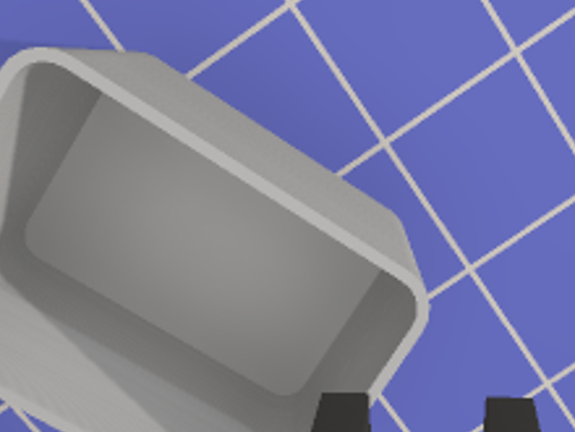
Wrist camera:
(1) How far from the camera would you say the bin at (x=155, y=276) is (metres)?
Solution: From where the picture was taken, the bin at (x=155, y=276) is about 0.290 metres away.
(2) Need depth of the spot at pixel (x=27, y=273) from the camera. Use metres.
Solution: The spot at pixel (x=27, y=273) has a depth from the camera of 0.276 metres.
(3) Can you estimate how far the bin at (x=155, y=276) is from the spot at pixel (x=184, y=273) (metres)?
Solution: The Euclidean distance from the spot at pixel (x=184, y=273) to the bin at (x=155, y=276) measures 0.009 metres.
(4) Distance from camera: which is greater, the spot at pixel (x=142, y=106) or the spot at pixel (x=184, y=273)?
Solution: Between the spot at pixel (x=142, y=106) and the spot at pixel (x=184, y=273), the object deeper in the scene is the spot at pixel (x=184, y=273).
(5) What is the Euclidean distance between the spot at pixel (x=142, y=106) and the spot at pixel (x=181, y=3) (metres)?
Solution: In the real scene, the spot at pixel (x=142, y=106) and the spot at pixel (x=181, y=3) are separated by 0.090 metres, point to point.
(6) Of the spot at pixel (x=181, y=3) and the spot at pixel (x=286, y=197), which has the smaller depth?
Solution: Of the spot at pixel (x=181, y=3) and the spot at pixel (x=286, y=197), nearest the camera position is the spot at pixel (x=286, y=197).
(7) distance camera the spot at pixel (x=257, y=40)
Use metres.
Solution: The distance from the camera to the spot at pixel (x=257, y=40) is 0.280 metres.
